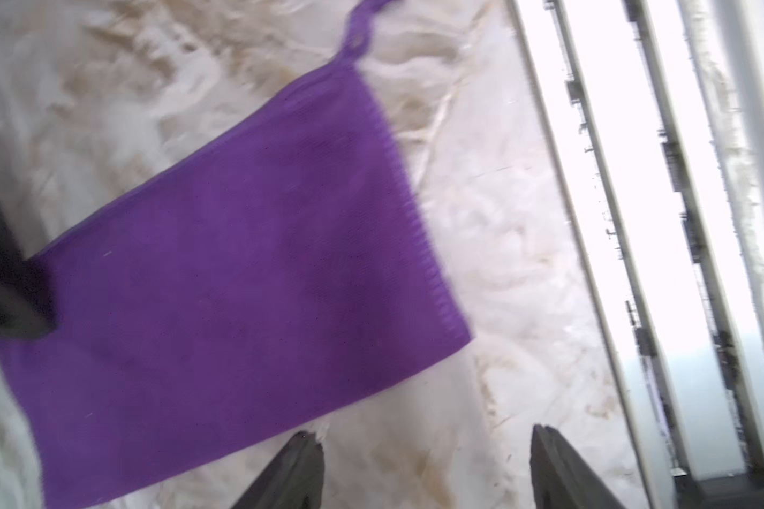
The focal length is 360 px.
fingertip-to-purple dishcloth near (253,298) lateral offset (millimetres) = 94 left
fingertip approach offset of the purple dishcloth near (253,298) (millimetres) = 97
